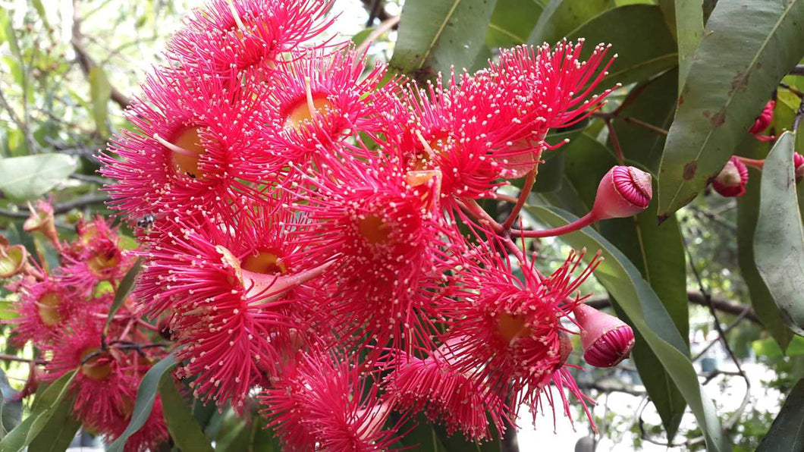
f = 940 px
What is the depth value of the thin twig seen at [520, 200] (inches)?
10.4
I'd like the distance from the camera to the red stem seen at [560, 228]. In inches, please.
10.5
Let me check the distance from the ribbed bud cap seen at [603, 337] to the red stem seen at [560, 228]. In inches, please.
1.5
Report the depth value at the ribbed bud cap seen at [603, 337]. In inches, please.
9.6
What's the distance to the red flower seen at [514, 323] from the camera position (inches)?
9.9
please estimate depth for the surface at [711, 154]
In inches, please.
10.5
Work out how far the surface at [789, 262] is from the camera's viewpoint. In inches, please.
10.7
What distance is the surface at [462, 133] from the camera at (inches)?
10.1
